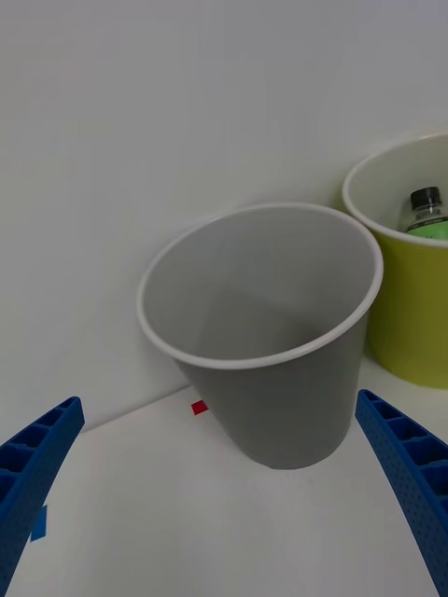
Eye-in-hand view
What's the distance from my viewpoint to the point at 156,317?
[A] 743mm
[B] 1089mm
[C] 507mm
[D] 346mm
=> D
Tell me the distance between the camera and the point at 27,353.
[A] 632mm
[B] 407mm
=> B
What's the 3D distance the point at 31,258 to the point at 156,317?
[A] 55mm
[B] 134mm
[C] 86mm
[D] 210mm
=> B
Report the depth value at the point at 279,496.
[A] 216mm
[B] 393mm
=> B
